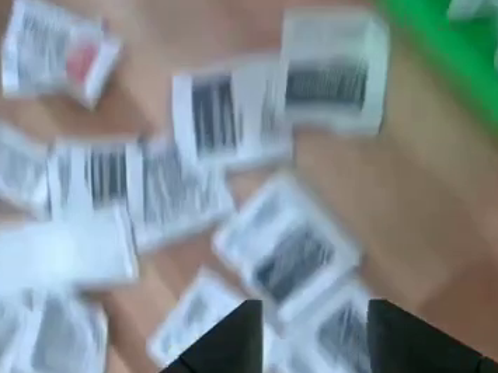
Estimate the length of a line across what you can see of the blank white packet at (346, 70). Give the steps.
Real size ~ 4.8 cm
Edges: (282, 67), (386, 72)
Size in pixels = sqrt((386 - 282)**2 + (72 - 67)**2) = 104 px
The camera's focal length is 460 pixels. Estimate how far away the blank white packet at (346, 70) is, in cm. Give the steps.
Distance from the camera = focal length * real size / size in pixels = 460 * 4.8 / 104 = 21.2 cm
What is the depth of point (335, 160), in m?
0.209
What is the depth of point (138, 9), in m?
0.233
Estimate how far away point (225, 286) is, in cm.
21.9
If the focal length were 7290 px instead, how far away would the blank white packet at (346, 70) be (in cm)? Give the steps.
Distance from the camera = focal length * real size / size in pixels = 7290 * 4.8 / 104 = 336.5 cm
